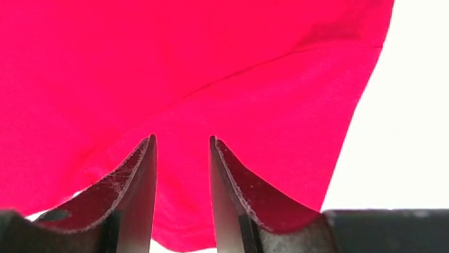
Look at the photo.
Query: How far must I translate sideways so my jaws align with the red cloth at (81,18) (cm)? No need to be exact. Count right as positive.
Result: -6
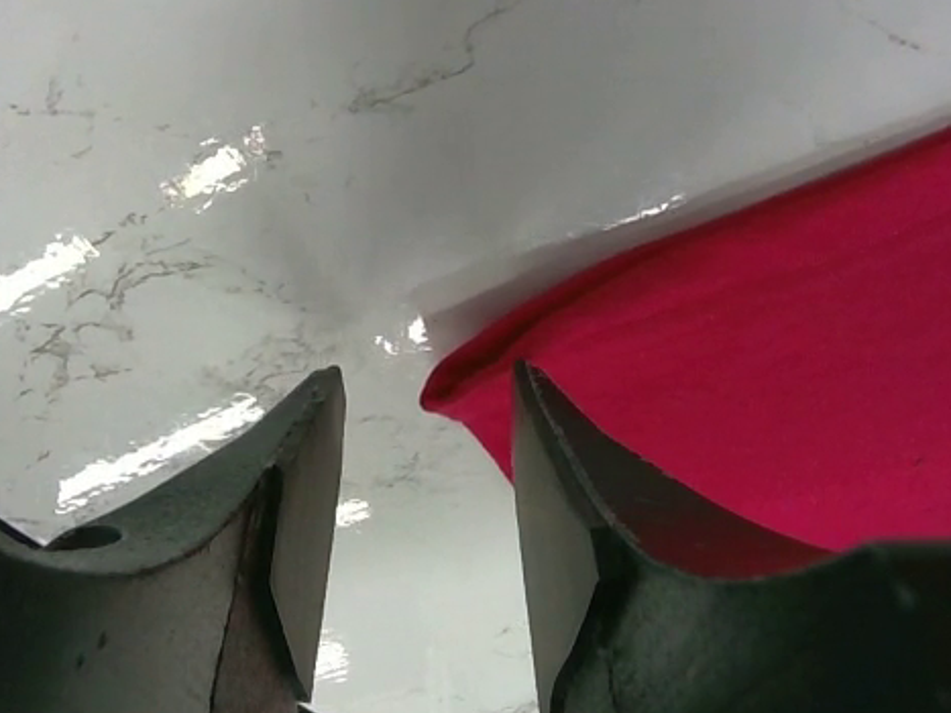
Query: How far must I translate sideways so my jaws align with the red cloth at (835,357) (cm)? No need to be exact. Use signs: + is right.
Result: 9
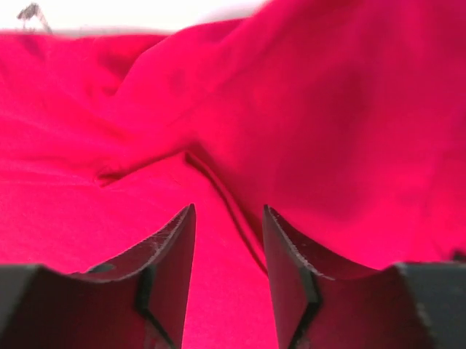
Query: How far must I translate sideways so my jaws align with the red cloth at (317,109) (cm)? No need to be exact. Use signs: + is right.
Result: 4
